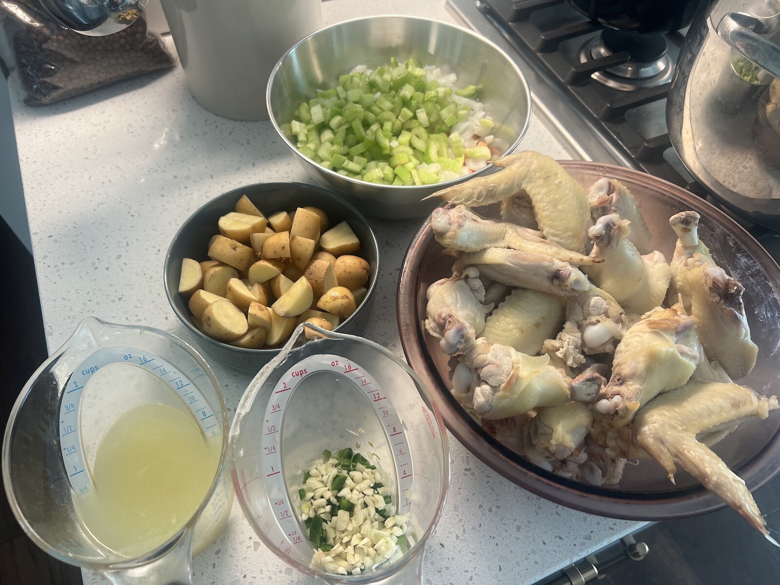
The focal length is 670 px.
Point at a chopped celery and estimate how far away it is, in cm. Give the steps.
Location: (390, 126)
Opposite edges: (282, 126), (495, 124)
Span in the image = √((495 - 282)² + (126 - 124)²) = 213 px
Actual span ≈ 19.6 cm
Depth = focal length × actual span / span in the image = 670 × 19.6 / 213 = 61.7 cm
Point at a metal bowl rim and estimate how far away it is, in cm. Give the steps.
Location: (399, 187)
Opposite edges: (265, 103), (530, 101)
Span in the image = √((530 - 265)² + (103 - 101)²) = 265 px
Actual span ≈ 22.2 cm
Depth = focal length × actual span / span in the image = 670 × 22.2 / 265 = 56.1 cm
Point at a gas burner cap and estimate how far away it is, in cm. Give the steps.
Location: (629, 68)
Opposite edges: (579, 57), (671, 79)
Span in the image = √((671 - 579)² + (79 - 57)²) = 95 px
Actual span ≈ 10.0 cm
Depth = focal length × actual span / span in the image = 670 × 10.0 / 95 = 70.5 cm
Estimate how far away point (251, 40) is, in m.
0.606
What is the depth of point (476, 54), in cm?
64.2
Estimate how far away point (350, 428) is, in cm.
48.4
